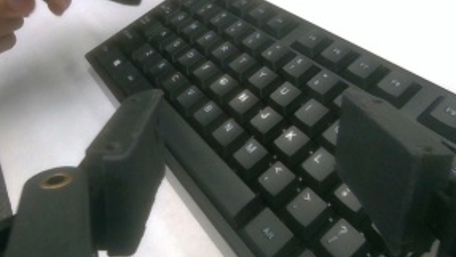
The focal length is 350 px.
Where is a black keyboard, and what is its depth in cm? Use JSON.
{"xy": [254, 71], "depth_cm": 21.1}
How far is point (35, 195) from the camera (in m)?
0.062
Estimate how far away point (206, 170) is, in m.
0.176
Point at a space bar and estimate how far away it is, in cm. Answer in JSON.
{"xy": [233, 198], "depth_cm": 16.1}
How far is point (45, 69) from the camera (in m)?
0.300
